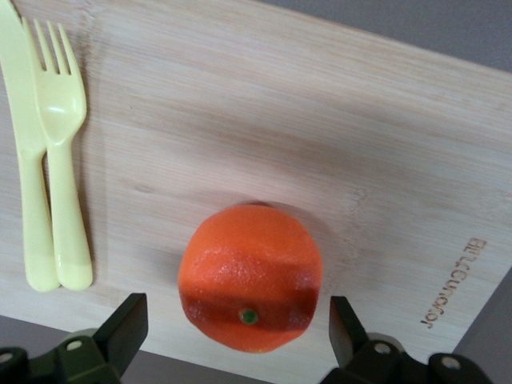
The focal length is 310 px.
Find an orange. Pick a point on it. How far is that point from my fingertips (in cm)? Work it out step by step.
Where the fingertips would meet: pixel (239, 312), depth ≈ 16.4 cm
Orange: pixel (250, 278), depth ≈ 13.8 cm
Ahead = object depth − fingertip depth = 13.8 − 16.4 = -2.6 cm
Right of the fingertips ≈ 0.7 cm
Down from the fingertips ≈ -2.5 cm
Straight-line distance = √(ahead² + right² + down²) = √((-2.6)² + 0.7² + (-2.5)²) = 3.7 cm
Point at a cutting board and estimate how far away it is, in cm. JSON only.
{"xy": [226, 103], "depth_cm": 16.2}
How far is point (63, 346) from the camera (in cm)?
10.3
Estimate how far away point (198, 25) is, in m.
0.15
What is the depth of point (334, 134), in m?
0.16
